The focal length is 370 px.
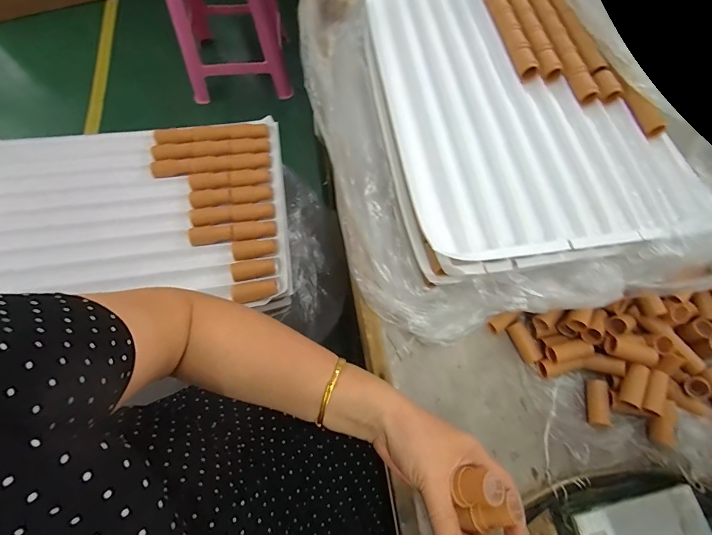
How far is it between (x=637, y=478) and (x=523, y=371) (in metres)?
0.148

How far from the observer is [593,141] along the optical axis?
0.411 m

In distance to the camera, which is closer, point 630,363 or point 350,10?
point 630,363

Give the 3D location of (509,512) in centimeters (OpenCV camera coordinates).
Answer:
(11.1, 17.6, 27.5)

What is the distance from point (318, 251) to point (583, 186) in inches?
19.11

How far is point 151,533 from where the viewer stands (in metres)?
0.180

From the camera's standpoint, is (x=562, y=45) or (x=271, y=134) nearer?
(x=562, y=45)

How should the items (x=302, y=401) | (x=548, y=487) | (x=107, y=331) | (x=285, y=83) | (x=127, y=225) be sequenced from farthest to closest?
(x=285, y=83) → (x=127, y=225) → (x=548, y=487) → (x=302, y=401) → (x=107, y=331)

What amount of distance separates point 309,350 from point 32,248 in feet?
1.517

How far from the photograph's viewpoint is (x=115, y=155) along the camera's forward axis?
1.888 feet

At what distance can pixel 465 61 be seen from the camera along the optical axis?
46.1 cm

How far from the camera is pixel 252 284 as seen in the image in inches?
20.06

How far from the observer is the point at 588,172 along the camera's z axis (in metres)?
0.404

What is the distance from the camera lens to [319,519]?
453 millimetres

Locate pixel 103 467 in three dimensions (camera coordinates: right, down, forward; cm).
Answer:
(-10.6, 8.4, 16.7)

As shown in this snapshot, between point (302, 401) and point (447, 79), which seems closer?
point (302, 401)

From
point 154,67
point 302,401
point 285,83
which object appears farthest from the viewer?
point 154,67

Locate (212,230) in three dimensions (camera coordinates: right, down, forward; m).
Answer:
(-0.201, -0.054, 0.530)

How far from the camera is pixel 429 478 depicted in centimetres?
27.6

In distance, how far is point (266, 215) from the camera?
1.799 feet

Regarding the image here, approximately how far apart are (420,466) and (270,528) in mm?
165

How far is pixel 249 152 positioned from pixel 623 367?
568 millimetres

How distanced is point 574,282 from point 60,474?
0.365 m
